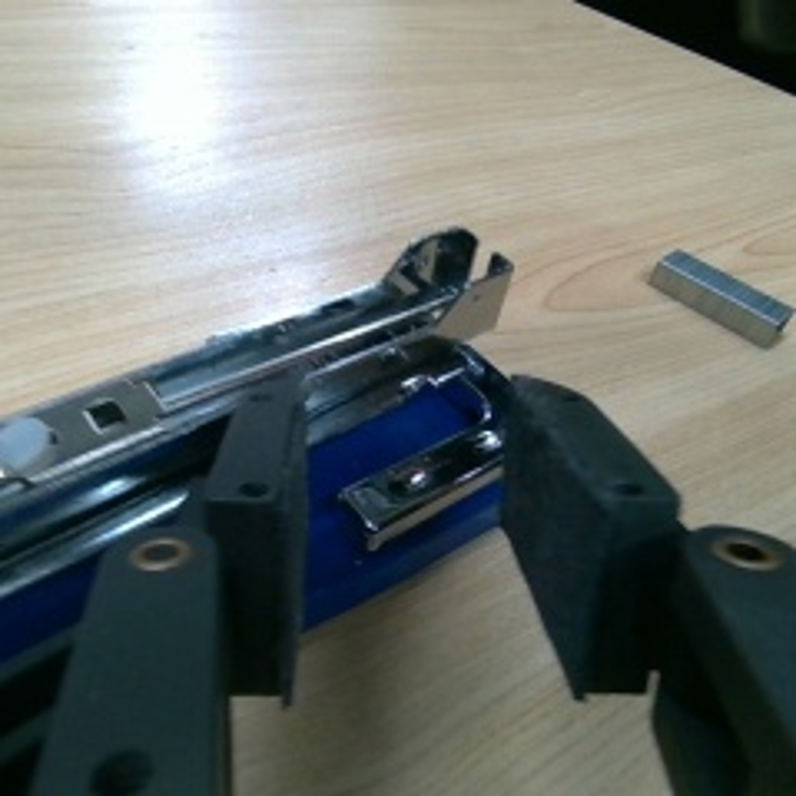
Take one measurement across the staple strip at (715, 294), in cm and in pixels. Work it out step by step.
Physical size ≈ 3.7 cm
Edge pixels: (658, 264), (784, 331)
Size in pixels = √((784 - 658)² + (331 - 264)²) = 143 px
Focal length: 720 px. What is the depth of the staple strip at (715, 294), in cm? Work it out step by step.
Depth = focal length × physical size / size in pixels = 720 × 3.7 / 143 = 18.6 cm
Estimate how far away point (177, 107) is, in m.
0.262
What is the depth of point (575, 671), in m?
0.076
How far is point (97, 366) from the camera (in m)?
0.154
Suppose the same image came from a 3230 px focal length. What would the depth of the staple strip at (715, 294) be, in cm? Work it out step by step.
Depth = focal length × physical size / size in pixels = 3230 × 3.7 / 143 = 83.6 cm
